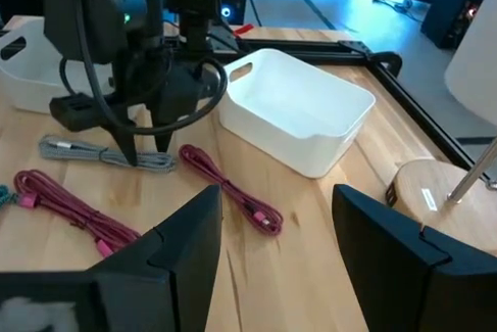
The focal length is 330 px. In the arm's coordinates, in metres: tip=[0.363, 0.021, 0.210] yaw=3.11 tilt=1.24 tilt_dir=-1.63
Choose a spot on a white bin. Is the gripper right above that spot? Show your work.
White bin: pixel (292, 107)
Going straight down, the gripper lands: below the picture
Gap right in the picture ≈ 0.069 m
Gap up in the picture ≈ 0.384 m
Picture right, in the arm's axes = (cos(yaw), sin(yaw)) = (cos(3.11), sin(3.11)) = (-1.000, 0.032)
Picture up, in the arm's axes = (-sin(yaw), cos(yaw)) = (-0.032, -1.000)
Move = gap right · picture right + gap up · picture up = 0.069 · (-1.000, 0.032) + 0.384 · (-0.032, -1.000) = (-0.081, -0.382) m
Goal = tip + move = (0.363, 0.021) + (-0.081, -0.382) = (0.282, -0.361) m
Distance to move = √((-0.081)² + (-0.382)²) = 0.390 m
Lined up (within 0.02 m)? 0.390 ≥ 0.02, so no
